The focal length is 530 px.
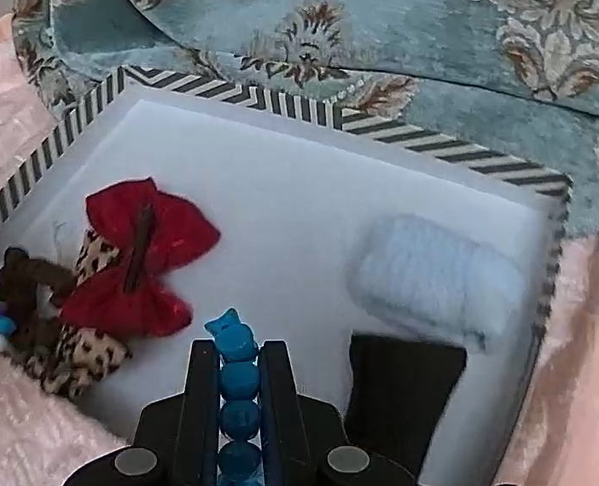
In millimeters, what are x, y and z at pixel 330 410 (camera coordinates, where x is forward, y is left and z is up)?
(98, -7, -32)

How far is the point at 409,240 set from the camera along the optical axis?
0.844 feet

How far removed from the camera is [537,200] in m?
0.291

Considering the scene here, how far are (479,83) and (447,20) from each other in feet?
0.156

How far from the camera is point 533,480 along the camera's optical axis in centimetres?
20.3

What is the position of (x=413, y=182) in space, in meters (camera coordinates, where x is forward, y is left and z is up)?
(0.319, -0.071, 0.037)

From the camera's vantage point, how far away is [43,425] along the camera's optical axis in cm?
25.0

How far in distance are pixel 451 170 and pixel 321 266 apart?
9.9 centimetres

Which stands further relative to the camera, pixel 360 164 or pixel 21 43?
pixel 21 43

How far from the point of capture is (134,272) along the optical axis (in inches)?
10.74

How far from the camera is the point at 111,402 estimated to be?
0.847ft

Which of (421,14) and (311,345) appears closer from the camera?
(311,345)

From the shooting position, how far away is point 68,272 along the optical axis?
0.285 meters

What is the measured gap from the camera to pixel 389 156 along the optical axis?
325 millimetres

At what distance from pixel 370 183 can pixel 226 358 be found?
0.721 feet

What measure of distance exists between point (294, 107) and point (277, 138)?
27 millimetres

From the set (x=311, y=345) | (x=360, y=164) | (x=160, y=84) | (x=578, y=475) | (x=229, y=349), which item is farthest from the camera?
(x=160, y=84)

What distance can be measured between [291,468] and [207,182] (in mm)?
277

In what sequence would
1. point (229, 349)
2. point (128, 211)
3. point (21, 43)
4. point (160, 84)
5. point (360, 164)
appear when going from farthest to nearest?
point (21, 43) → point (160, 84) → point (360, 164) → point (128, 211) → point (229, 349)

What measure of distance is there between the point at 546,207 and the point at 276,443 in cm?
25.6

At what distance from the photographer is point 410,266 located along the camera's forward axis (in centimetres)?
25.2

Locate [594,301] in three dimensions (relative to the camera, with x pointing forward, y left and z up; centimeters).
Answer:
(25.0, -15.9, -3.2)

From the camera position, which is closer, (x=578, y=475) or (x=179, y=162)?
(x=578, y=475)
